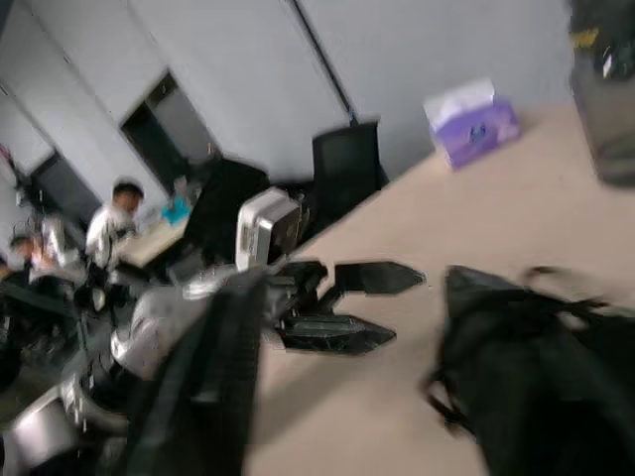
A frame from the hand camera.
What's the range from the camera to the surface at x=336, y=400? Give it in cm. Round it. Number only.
35
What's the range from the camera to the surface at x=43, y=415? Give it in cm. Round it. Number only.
30
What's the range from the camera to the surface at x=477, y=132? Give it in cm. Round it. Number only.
62
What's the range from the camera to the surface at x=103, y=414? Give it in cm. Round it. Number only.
29
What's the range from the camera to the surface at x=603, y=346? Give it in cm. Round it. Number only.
7
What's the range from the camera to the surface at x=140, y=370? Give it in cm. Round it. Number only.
29
